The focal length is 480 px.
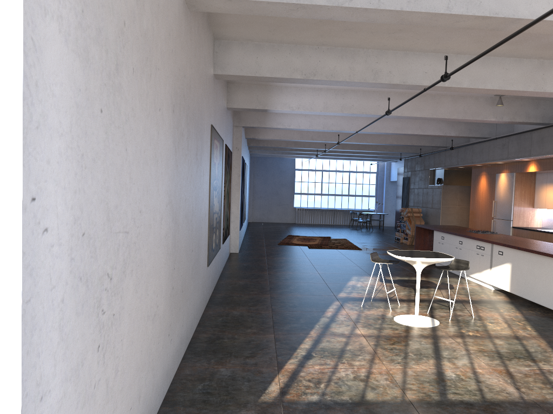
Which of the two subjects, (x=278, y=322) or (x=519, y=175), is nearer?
(x=278, y=322)

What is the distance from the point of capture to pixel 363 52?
729 cm

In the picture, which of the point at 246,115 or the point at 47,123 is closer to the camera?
the point at 47,123

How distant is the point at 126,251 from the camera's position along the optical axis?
2.69 metres

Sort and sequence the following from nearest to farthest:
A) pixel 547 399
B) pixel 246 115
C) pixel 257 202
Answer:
pixel 547 399, pixel 246 115, pixel 257 202

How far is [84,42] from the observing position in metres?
1.96

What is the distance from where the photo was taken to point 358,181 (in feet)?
87.4

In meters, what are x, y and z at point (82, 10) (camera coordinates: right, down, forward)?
(-0.86, -0.84, 1.93)

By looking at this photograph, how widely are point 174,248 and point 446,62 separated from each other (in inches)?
170

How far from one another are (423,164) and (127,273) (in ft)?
53.5

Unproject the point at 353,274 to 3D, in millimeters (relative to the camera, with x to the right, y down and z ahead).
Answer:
(1245, 1237, 10415)

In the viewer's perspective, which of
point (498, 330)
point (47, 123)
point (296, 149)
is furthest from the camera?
point (296, 149)

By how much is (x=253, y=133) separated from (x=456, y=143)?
695 centimetres

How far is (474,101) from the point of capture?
411 inches

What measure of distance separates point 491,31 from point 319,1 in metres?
3.12

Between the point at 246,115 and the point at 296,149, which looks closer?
the point at 246,115

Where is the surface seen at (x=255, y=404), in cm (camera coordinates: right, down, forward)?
(-34, 153, 392)

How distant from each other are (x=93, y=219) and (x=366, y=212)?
23028 millimetres

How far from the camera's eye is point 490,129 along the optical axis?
13477 millimetres

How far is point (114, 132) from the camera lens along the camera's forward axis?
7.88 ft

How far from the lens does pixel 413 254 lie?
6.63 m

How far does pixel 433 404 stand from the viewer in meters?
4.05

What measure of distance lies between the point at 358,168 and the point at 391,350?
21.7 metres
